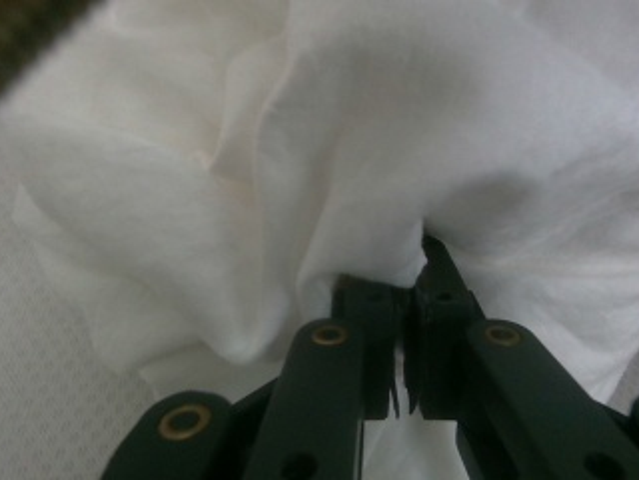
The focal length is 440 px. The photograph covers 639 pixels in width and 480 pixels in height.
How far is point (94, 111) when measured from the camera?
14.0 cm

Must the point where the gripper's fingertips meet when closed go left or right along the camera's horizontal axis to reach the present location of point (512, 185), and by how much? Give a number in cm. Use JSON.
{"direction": "right", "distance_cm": 2.5}

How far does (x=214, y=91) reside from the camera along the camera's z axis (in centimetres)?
14.9

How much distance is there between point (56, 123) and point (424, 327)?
113 millimetres

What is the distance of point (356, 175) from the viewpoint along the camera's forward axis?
0.097 meters

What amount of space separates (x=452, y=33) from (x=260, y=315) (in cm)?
8.1

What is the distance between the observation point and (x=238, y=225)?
0.122m

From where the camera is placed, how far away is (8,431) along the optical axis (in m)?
0.115

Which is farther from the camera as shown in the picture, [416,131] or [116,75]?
[116,75]

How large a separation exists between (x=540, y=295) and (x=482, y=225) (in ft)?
0.095

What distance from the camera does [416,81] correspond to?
0.092m

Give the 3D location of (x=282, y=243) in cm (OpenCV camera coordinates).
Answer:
(-0.9, 0.1, 11.0)

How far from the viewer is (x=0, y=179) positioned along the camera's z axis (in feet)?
0.498

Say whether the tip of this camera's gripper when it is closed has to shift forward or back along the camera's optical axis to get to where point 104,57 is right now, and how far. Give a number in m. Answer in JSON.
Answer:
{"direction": "forward", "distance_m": 0.039}

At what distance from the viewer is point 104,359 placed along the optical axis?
0.108 m

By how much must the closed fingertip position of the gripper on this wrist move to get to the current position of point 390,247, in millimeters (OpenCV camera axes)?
(-2, -6, -20)

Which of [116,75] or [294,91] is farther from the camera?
[116,75]

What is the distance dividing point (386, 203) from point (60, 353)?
0.103m

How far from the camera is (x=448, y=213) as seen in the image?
99 mm

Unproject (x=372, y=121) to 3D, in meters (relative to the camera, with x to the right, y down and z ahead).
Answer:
(0.012, -0.027, 0.097)

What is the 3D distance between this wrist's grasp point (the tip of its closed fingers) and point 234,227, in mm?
43

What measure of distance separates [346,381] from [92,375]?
3.51 inches

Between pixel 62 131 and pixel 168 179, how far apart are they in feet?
0.105

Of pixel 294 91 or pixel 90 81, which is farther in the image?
pixel 90 81

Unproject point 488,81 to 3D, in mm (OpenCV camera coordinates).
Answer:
(36, -34, 90)
